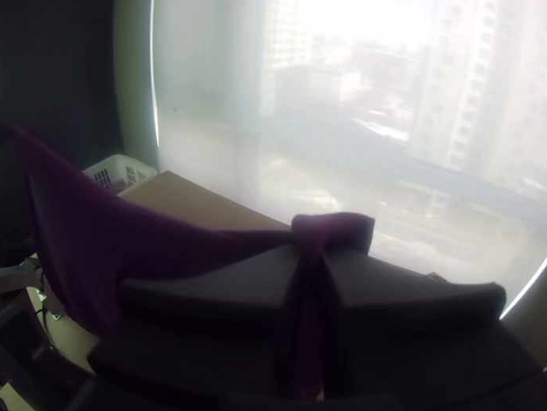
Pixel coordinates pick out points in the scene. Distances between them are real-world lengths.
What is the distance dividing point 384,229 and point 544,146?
0.608 m

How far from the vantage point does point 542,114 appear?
1.356ft

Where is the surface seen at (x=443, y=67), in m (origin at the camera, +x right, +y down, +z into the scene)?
(0.436, -0.355, 0.538)

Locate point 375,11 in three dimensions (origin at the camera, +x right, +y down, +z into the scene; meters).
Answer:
(0.262, -0.525, 0.560)

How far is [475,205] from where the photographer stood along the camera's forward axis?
660mm

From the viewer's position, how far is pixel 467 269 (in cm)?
76.6

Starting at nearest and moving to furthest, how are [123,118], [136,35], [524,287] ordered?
[524,287], [136,35], [123,118]

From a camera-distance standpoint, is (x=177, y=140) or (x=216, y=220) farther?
(x=177, y=140)

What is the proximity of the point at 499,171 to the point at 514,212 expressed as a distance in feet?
0.506

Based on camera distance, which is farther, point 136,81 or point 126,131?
point 126,131

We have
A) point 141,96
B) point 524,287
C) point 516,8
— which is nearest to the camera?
point 516,8

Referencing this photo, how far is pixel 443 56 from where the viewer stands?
20.55 inches

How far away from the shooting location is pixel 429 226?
786mm

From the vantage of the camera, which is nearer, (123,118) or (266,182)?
(266,182)

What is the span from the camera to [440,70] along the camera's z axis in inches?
21.51

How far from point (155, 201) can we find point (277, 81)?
60.0 centimetres

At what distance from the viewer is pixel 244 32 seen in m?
0.818

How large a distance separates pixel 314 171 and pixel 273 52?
436 millimetres

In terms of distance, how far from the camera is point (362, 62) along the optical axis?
0.661 meters

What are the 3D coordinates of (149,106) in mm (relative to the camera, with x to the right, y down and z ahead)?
(-720, -530, 1350)

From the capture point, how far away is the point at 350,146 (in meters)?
0.817

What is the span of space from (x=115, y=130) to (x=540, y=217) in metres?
2.385

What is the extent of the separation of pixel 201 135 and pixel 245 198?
35.5cm
